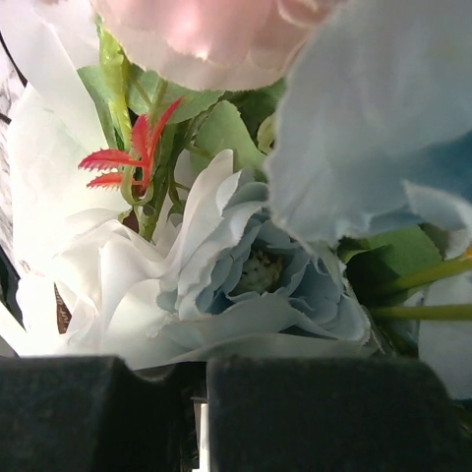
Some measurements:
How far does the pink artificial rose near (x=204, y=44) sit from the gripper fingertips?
0.111 meters

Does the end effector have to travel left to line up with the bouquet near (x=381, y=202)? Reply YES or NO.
NO

